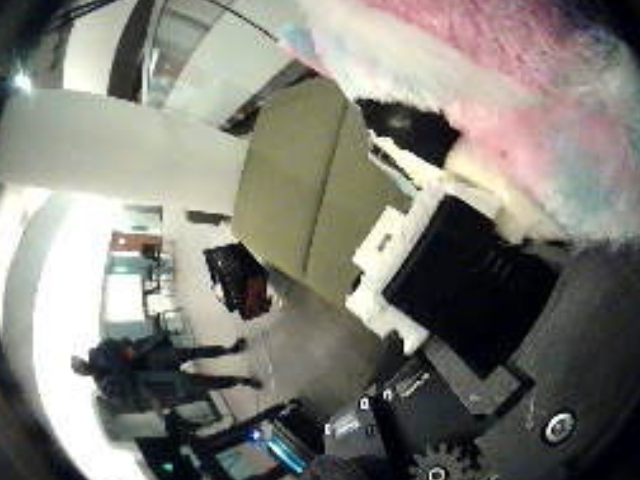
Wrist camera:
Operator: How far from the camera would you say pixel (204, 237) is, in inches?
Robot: About 100.1 in
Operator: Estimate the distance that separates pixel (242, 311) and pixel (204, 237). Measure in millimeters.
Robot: About 1873 mm
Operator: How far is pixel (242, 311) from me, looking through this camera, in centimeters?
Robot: About 115.2 cm
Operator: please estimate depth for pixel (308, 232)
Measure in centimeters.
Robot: About 58.1 cm
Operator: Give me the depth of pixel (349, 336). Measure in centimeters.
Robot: About 97.2 cm
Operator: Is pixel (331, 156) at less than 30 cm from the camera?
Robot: No
